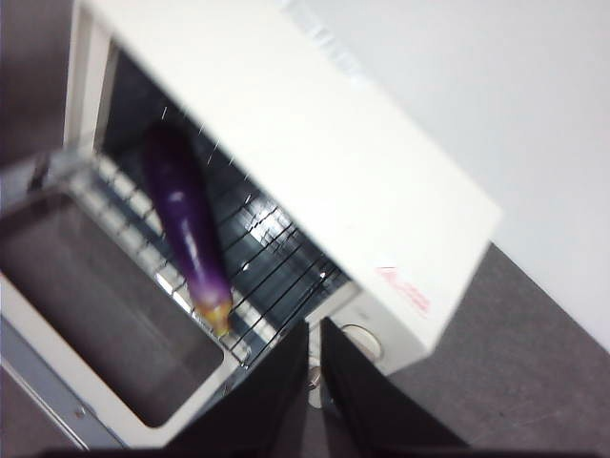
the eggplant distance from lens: 354 mm.
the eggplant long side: 194 mm.
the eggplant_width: 40 mm.
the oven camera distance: 349 mm.
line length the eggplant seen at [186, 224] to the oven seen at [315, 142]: 125 mm.
